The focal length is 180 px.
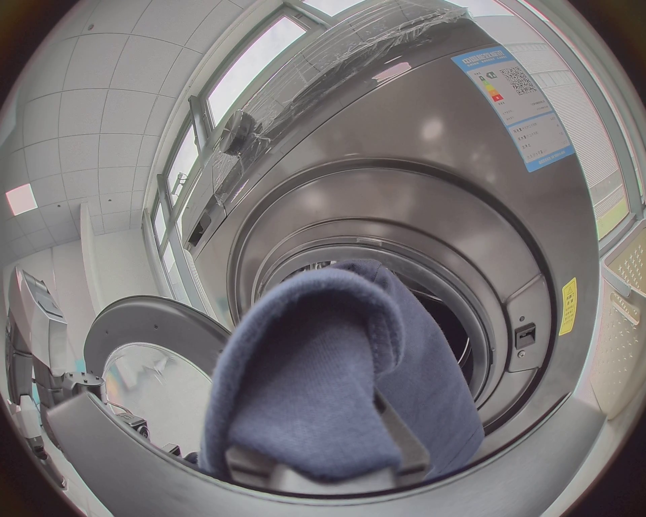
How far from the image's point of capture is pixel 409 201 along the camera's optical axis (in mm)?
129

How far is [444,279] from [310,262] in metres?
0.13

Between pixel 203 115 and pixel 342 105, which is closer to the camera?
pixel 342 105

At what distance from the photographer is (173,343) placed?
0.22 meters

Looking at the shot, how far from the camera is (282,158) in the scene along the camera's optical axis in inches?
6.56

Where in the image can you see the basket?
(626,323)

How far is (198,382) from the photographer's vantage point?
0.22m

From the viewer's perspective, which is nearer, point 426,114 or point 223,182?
point 426,114

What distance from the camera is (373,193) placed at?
142 mm

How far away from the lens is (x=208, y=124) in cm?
125.0

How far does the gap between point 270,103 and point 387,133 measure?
0.14 metres

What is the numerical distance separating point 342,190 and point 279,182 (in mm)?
73

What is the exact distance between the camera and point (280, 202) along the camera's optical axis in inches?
7.45

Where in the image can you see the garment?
(315, 364)

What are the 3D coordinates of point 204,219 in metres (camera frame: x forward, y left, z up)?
(0.265, 0.209, 0.066)

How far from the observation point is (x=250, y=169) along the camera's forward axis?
0.19m

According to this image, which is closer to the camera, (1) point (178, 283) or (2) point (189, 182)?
(2) point (189, 182)

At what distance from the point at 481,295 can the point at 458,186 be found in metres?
0.09

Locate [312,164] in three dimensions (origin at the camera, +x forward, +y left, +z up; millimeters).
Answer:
(156, 11, 89)
